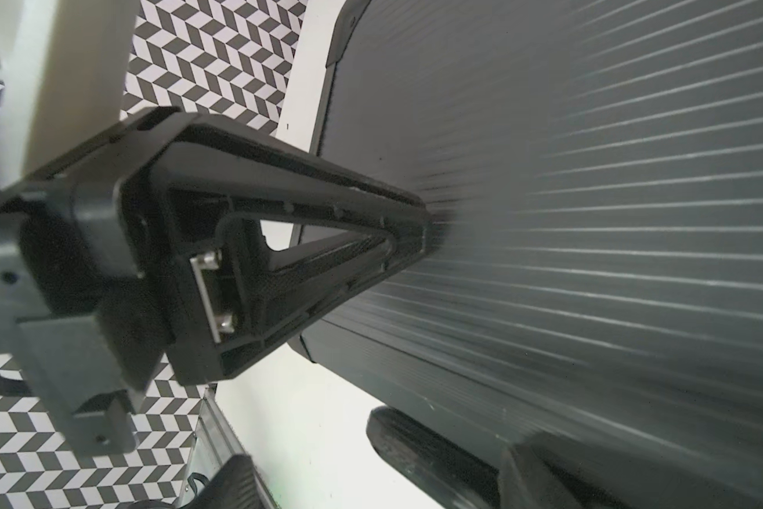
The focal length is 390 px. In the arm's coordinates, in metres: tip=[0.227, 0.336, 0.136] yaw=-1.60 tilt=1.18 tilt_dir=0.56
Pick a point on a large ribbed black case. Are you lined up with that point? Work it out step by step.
Large ribbed black case: pixel (605, 66)
Going straight down, the gripper lands at: (456, 456)
Offset right in the picture ≈ 0.067 m
Offset up in the picture ≈ 0.090 m
Picture right, in the arm's axes = (cos(yaw), sin(yaw)) = (cos(-1.60), sin(-1.60)) = (-0.029, -1.000)
Picture up, in the arm's axes = (-sin(yaw), cos(yaw)) = (1.000, -0.029)
Move = offset right × picture right + offset up × picture up = 0.067 × (-0.029, -1.000) + 0.090 × (1.000, -0.029) = (0.088, -0.070) m
Target = tip + move = (0.227, 0.336) + (0.088, -0.070) = (0.315, 0.266) m
Distance to move = √(0.088² + (-0.070)²) = 0.112 m
Lined up (within 0.02 m)? 0.112 ≥ 0.02, so no
